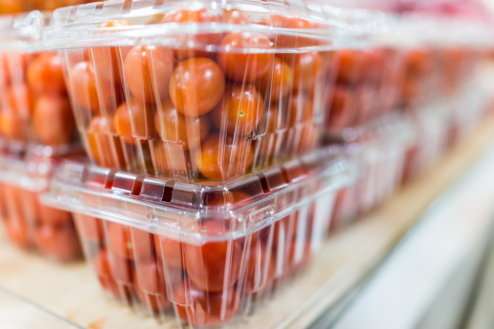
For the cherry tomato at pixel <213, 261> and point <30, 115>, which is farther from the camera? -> Point <30, 115>.
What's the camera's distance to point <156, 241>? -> Approximately 9.2 inches.
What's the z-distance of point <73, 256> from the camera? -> Approximately 12.5 inches.
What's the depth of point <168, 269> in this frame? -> Approximately 9.2 inches.
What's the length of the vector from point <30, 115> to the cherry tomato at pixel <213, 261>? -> Approximately 6.3 inches.
